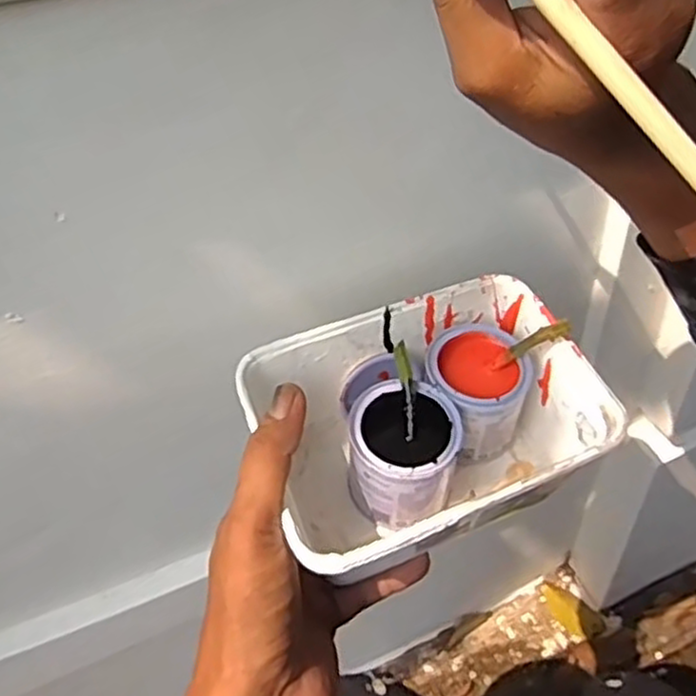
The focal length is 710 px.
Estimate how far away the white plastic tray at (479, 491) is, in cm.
37.8
